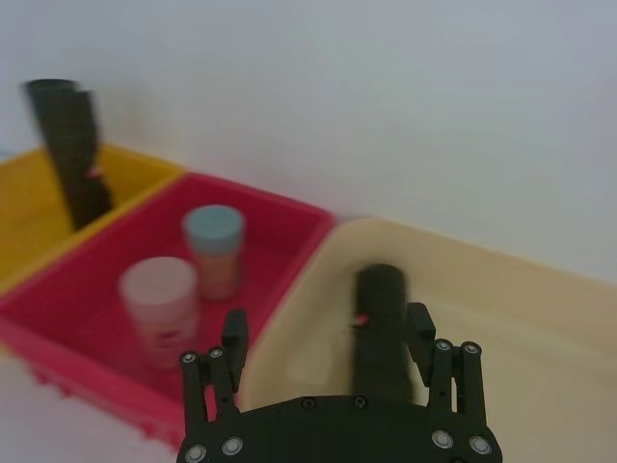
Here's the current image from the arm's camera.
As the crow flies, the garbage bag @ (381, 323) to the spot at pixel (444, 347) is 182 mm.
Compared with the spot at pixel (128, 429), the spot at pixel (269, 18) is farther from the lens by 46 mm.
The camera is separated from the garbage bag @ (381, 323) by 326 mm.
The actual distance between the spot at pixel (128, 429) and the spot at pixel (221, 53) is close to 317 mm.
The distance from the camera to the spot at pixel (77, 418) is 266 mm.
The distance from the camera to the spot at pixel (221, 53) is 345 mm.
